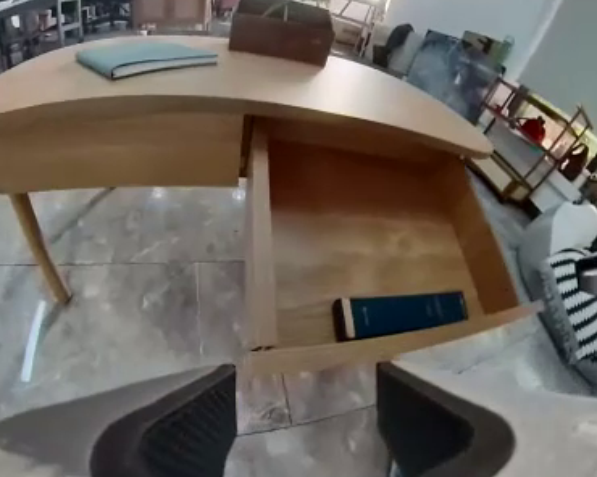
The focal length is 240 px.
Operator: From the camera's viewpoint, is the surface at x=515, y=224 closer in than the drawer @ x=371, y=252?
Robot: No
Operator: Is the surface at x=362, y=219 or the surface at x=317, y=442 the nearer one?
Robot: The surface at x=362, y=219
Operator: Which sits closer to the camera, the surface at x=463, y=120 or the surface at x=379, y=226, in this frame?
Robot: The surface at x=379, y=226
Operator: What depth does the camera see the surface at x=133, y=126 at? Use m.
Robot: Roughly 0.22 m
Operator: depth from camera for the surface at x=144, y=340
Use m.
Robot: Roughly 0.43 m
